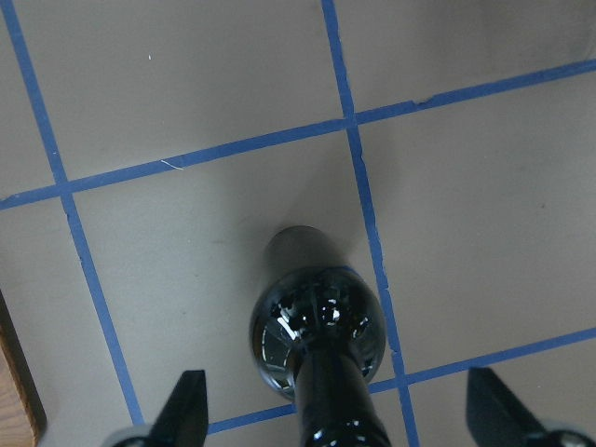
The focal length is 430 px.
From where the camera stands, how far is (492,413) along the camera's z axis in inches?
5.00

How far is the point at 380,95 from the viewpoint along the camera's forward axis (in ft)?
1.162

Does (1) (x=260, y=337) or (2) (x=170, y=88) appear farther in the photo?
(2) (x=170, y=88)

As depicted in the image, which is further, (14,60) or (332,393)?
(14,60)

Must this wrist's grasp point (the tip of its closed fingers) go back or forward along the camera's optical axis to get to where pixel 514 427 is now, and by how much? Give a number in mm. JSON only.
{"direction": "back", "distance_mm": 47}

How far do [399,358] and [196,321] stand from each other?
18.6cm

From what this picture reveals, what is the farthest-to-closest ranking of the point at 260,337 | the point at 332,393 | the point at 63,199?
1. the point at 63,199
2. the point at 260,337
3. the point at 332,393

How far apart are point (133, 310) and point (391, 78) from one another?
0.292m

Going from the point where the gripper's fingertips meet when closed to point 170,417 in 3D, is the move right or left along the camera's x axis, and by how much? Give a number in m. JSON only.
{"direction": "left", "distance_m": 0.047}

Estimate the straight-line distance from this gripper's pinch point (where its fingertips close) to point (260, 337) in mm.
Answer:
64

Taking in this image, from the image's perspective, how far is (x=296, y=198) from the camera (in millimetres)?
364

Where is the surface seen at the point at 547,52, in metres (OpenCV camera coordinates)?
(0.204, -0.143, 0.356)

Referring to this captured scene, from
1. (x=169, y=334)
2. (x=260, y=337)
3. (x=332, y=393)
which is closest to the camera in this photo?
(x=332, y=393)

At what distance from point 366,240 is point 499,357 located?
0.170 meters

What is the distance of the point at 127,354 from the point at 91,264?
3.33 inches

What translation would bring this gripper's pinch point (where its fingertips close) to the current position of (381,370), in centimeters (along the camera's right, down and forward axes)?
(6.1, 7.5, 23.4)

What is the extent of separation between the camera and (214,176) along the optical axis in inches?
14.07

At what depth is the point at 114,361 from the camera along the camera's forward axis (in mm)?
379

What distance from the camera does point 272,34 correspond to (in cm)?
34.2

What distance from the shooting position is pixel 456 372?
400mm

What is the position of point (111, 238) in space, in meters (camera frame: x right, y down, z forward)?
(-0.158, 0.011, 0.361)

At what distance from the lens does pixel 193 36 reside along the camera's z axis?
338 mm

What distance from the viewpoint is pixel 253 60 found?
34.4 cm

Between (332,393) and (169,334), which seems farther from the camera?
(169,334)

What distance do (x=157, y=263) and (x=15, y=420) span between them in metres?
0.194

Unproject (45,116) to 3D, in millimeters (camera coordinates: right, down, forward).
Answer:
(-203, -86, 342)

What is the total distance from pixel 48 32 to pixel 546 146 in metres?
0.415
